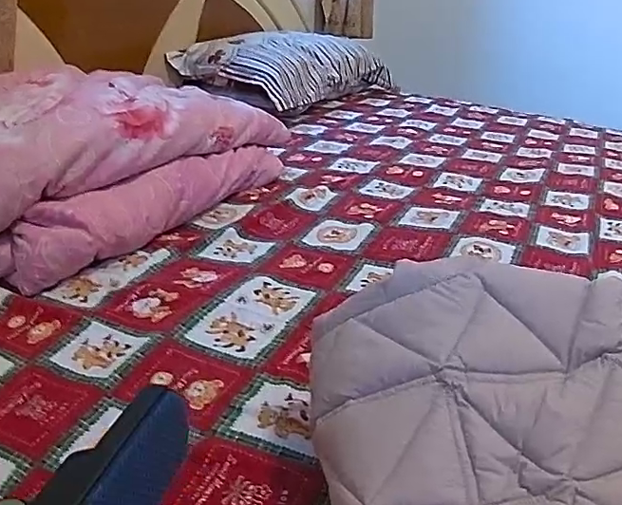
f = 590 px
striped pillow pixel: x=279, y=65
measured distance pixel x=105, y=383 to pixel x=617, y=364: 405 mm.
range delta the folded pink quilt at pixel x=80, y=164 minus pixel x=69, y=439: 254 mm.
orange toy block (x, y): Not in the image.
